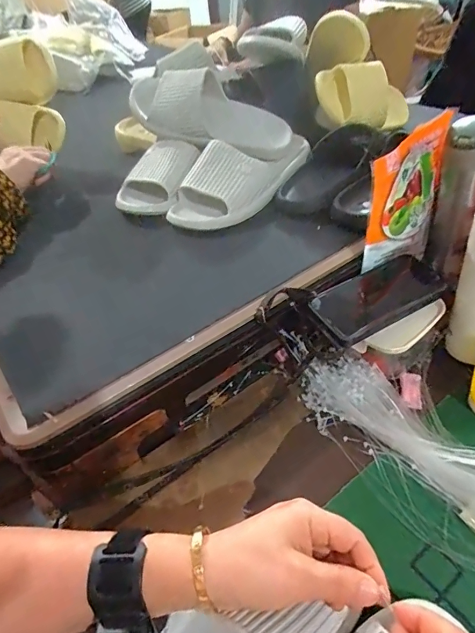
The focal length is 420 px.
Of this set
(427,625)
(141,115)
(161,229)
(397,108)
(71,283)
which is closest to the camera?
(427,625)

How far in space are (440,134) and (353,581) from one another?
1.651ft

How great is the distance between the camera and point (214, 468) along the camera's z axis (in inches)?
17.27

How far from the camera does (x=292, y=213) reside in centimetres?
58.9

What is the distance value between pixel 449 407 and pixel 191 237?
1.258ft

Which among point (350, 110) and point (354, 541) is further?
point (350, 110)

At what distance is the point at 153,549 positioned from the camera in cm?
28.2

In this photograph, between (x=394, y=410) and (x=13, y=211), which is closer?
(x=394, y=410)

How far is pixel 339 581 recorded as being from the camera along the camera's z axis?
0.890 feet

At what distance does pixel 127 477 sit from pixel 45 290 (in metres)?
0.24

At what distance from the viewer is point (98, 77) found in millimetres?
1244

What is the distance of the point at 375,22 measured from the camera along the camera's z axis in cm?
196.3

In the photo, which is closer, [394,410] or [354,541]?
[354,541]

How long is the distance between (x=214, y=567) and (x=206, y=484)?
6.17 inches

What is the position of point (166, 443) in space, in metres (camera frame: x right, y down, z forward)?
(-0.080, 0.142, 0.470)

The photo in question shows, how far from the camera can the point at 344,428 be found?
17.80 inches

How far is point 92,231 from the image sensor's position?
0.61m

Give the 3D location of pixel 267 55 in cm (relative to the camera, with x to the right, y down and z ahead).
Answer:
(5.3, -45.3, 72.8)

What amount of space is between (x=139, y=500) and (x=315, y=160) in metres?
0.53

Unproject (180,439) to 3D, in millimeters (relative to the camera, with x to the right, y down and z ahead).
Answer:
(-64, 138, 470)

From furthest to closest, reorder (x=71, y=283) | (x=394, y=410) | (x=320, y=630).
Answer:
1. (x=71, y=283)
2. (x=394, y=410)
3. (x=320, y=630)

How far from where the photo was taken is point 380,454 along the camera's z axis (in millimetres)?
426

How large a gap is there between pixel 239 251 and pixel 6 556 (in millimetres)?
394
